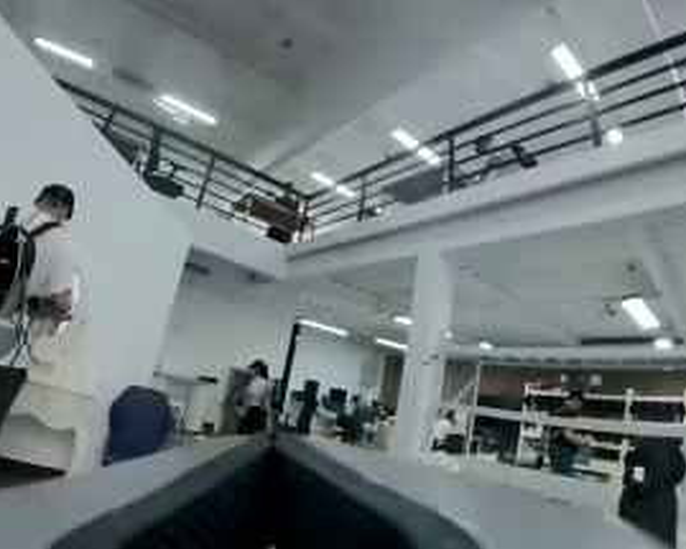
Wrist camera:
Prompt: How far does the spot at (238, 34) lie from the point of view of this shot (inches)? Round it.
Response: 226 inches

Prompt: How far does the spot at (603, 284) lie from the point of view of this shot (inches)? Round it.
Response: 157 inches

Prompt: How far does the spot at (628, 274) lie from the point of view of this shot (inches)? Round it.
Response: 142 inches

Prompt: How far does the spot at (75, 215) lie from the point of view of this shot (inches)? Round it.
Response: 93 inches

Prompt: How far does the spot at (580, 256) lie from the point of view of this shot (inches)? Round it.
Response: 137 inches

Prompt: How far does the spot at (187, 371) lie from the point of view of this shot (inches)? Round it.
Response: 219 inches

